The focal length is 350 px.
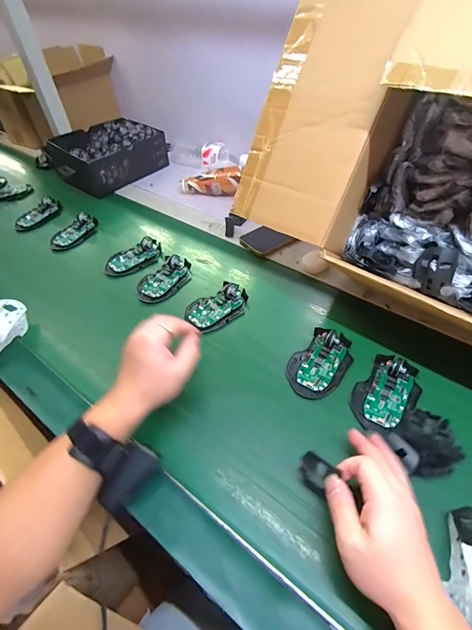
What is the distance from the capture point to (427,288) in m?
0.48

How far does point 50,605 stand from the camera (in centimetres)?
33.6

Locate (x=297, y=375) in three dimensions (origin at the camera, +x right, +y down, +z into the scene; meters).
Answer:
(0.085, 0.084, 0.480)

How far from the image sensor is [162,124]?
3.875ft

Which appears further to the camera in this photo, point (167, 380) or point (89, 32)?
point (89, 32)

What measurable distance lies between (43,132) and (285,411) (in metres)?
1.10

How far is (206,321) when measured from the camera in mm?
559

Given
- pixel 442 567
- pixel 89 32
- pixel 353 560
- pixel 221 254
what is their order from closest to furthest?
pixel 353 560 → pixel 442 567 → pixel 221 254 → pixel 89 32

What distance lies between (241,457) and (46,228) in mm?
720

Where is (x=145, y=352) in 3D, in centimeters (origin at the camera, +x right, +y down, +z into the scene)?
(-10.5, 4.4, 40.3)

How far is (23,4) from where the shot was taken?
707mm

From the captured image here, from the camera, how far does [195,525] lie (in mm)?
363

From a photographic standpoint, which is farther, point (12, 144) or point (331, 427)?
point (12, 144)

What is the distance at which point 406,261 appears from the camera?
0.50 meters

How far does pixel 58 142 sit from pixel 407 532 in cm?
104.7

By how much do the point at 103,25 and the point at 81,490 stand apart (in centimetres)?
105.8

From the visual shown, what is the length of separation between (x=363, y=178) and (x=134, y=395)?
1.319 feet

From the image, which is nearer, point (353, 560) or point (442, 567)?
point (353, 560)

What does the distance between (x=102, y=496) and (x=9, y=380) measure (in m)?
0.27

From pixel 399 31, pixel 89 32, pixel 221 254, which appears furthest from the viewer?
pixel 89 32

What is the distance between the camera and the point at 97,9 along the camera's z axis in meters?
0.83

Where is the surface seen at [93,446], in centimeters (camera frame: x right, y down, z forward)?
(-15.1, 13.9, 36.7)

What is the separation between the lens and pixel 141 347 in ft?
1.33
